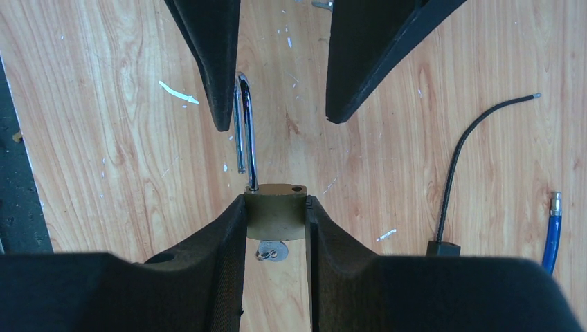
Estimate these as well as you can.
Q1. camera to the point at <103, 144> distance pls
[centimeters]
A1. Approximately 22.7 cm

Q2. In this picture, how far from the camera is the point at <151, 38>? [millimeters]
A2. Approximately 231 mm

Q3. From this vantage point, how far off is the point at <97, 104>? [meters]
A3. Approximately 0.224 m

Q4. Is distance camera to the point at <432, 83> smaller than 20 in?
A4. Yes

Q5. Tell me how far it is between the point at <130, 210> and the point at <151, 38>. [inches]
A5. Approximately 5.4 in

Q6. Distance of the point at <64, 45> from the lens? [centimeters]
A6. Approximately 21.4 cm

